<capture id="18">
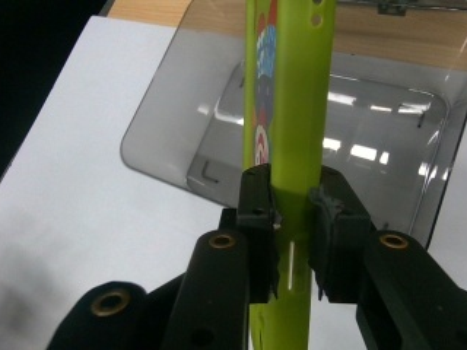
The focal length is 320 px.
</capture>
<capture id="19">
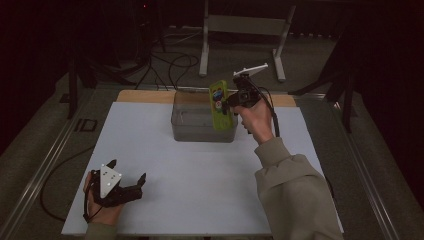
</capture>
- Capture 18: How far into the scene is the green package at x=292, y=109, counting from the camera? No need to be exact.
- ~79 millimeters
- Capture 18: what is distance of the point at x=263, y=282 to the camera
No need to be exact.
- ~77 millimeters
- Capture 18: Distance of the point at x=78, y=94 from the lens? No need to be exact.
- ~454 millimeters
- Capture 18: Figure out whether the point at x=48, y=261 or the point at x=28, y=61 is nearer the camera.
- The point at x=48, y=261
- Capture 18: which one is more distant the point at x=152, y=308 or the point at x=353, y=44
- The point at x=353, y=44
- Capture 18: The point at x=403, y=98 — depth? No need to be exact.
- ~279 millimeters
